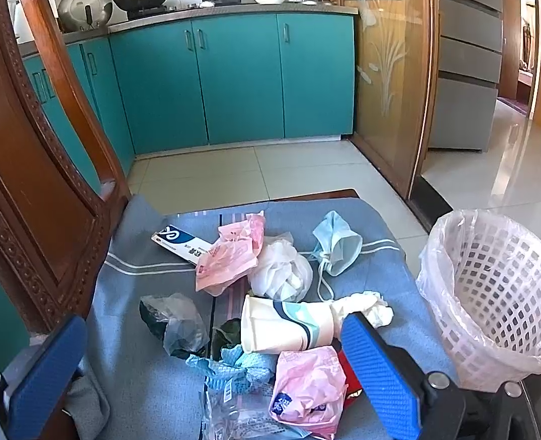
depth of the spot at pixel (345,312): 0.298 meters.
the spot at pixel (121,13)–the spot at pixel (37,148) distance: 1.649 meters.
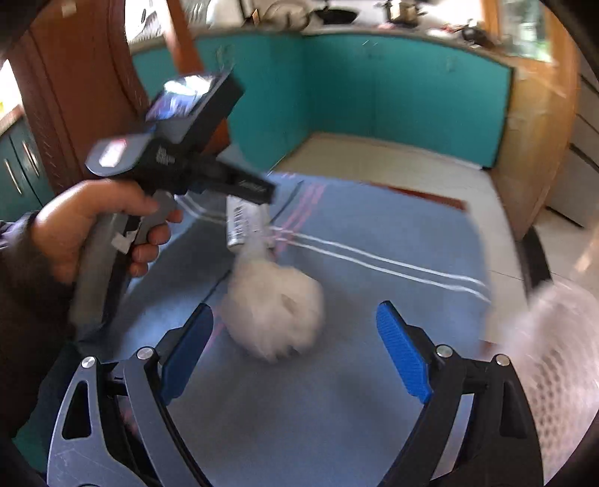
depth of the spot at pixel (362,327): 0.175 meters.
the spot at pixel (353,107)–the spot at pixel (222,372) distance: 1.478 meters.
